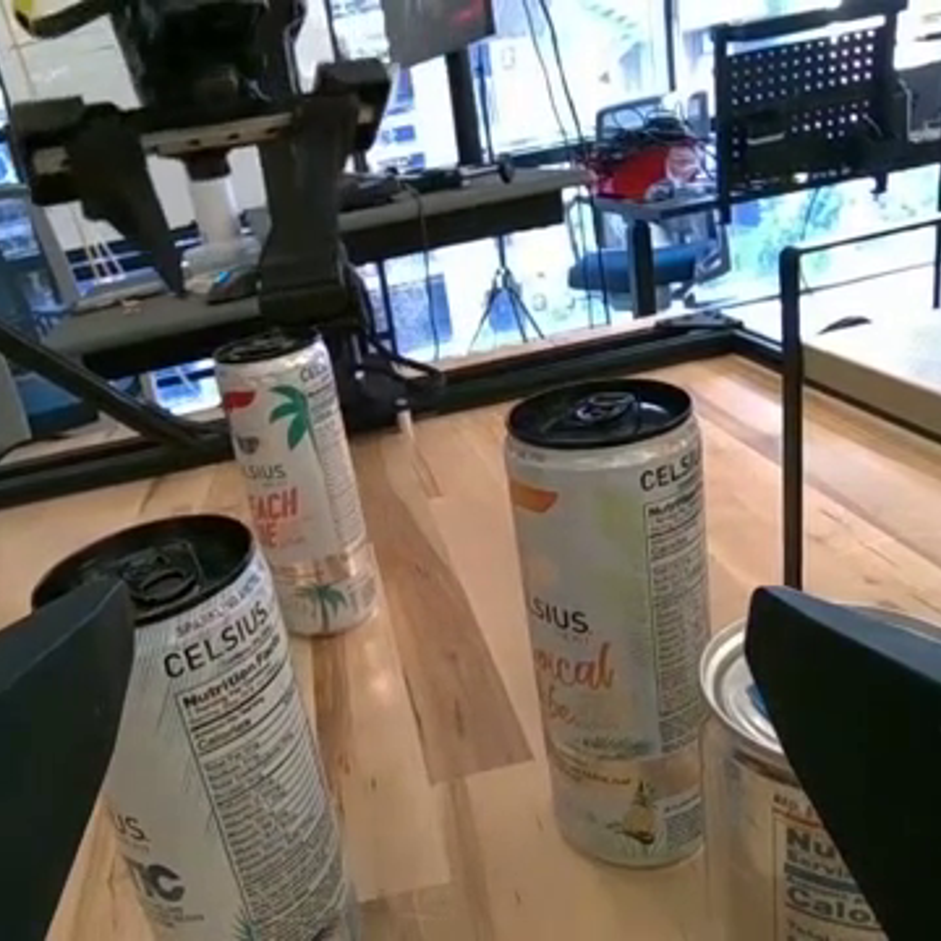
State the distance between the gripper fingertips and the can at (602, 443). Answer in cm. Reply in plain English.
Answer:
Distance from the fingertips to the can at (602, 443): 13.4 cm.
